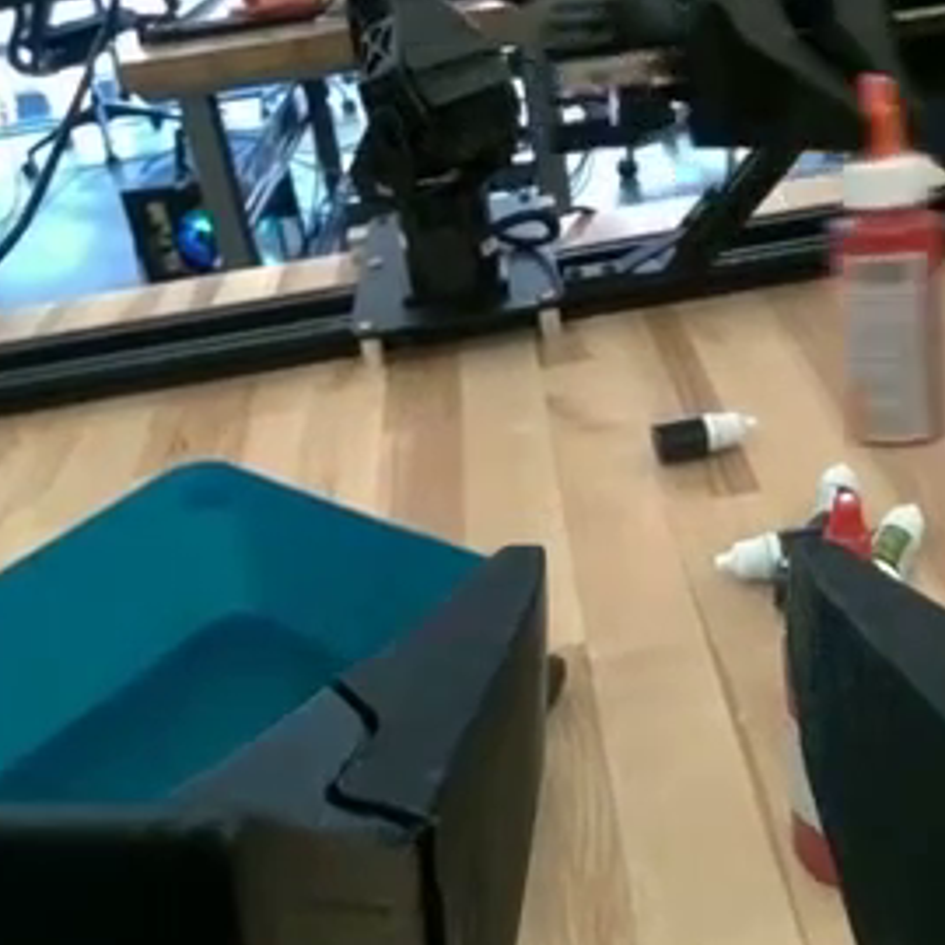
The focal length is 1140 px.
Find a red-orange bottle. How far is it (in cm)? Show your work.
Position in the image: (887, 246)
Edges: (892, 85), (892, 442)
Apparent size = 442 - 85 = 357 px
True size: about 11.6 cm
Distance from the camera = focal length * true size / apparent size = 1140 * 11.6 / 357 = 37.0 cm
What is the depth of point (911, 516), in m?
0.44
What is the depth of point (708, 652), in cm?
41.1
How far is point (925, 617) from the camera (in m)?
0.09
